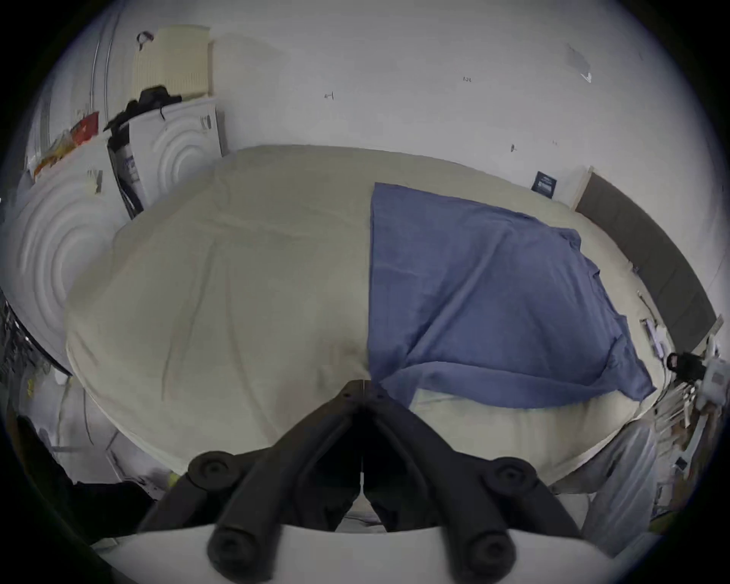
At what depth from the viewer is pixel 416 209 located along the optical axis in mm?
405

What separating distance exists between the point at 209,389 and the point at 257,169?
67.2 cm

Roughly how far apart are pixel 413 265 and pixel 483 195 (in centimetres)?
49.3

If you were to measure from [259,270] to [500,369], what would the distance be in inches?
12.92

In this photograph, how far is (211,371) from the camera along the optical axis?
17.7 cm

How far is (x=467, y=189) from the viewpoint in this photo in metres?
0.578

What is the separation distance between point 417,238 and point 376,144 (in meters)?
0.881

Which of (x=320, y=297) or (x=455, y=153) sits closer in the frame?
(x=320, y=297)

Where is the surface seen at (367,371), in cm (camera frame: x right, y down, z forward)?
(0.2, 7.5, 19.6)

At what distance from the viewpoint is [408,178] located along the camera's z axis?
1.832 ft

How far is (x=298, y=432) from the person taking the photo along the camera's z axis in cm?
6.5

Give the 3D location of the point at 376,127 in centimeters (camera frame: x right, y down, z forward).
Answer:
(5.2, -81.2, 85.9)

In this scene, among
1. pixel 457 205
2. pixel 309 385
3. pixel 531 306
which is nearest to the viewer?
pixel 309 385

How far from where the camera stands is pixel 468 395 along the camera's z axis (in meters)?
0.186

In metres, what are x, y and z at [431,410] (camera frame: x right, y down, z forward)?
(0.062, 0.111, 0.177)

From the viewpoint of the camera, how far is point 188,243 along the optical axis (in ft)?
0.983

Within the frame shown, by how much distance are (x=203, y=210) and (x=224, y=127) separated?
0.992 meters

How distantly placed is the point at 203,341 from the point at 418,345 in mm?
241

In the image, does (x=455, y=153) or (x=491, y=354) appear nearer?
(x=491, y=354)

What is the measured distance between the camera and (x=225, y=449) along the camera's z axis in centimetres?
12.9

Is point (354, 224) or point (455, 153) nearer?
point (354, 224)

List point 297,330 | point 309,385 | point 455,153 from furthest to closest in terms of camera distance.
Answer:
point 455,153
point 297,330
point 309,385

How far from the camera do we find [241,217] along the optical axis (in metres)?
0.357
